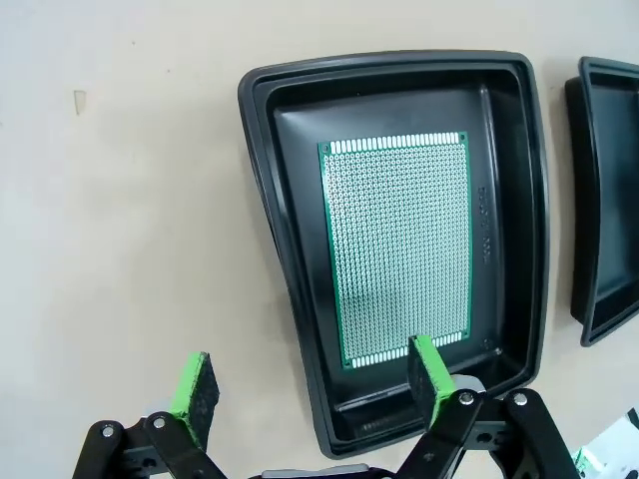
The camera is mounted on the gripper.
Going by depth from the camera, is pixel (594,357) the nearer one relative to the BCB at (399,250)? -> No.
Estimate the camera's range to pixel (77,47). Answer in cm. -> 12.5 cm.
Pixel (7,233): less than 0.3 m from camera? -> Yes.
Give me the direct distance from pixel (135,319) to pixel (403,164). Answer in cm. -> 15.2 cm.
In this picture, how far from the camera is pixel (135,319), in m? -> 0.160 m.
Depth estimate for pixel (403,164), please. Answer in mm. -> 168 mm.
